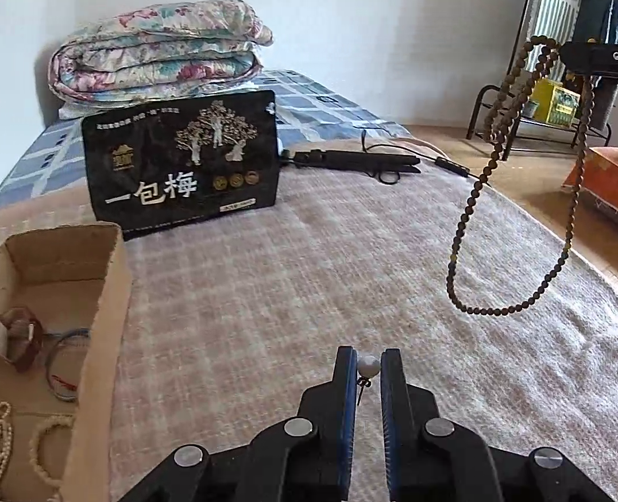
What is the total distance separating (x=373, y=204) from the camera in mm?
481

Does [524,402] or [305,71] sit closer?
[524,402]

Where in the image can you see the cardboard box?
(20, 365)

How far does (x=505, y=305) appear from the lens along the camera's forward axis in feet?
1.075

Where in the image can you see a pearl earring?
[367, 365]

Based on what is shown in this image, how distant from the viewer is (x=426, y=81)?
1.838m

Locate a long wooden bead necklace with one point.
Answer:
[458,242]

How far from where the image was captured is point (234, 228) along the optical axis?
0.411 meters

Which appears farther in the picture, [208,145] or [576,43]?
[208,145]

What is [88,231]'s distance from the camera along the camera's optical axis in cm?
29.5

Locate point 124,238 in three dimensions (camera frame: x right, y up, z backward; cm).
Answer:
(-22.3, 1.7, -38.6)

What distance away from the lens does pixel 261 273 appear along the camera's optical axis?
351 mm

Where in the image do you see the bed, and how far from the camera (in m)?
[278,308], 0.315 m

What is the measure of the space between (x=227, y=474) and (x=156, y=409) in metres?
0.197

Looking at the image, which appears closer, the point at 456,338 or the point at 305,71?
the point at 456,338

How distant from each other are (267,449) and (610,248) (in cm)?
160.5

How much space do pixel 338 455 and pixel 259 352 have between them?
0.211 meters

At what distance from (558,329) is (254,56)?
112.9 centimetres

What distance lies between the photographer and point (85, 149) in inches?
12.61

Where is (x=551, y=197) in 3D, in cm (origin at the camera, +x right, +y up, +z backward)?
(113.8, 27.4, -138.6)

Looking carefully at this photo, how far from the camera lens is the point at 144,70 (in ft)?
2.997
